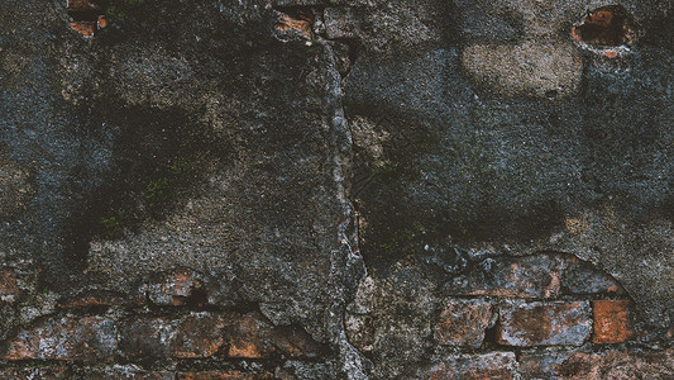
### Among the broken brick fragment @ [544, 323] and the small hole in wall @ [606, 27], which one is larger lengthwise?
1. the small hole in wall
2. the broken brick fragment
2

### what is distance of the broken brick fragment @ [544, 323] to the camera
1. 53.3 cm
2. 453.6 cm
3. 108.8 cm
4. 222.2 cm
3

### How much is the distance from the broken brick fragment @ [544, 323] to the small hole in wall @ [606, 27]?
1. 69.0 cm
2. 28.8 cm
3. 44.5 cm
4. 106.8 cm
1

